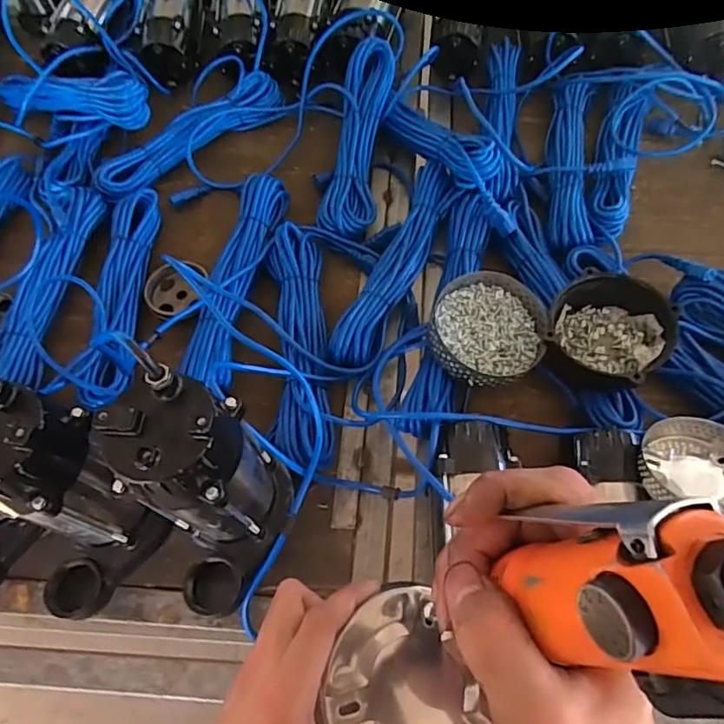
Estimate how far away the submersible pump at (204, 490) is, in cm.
46.0
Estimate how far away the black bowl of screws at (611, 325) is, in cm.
60.7
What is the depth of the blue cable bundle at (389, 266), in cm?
71.2
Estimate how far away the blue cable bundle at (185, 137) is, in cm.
87.2
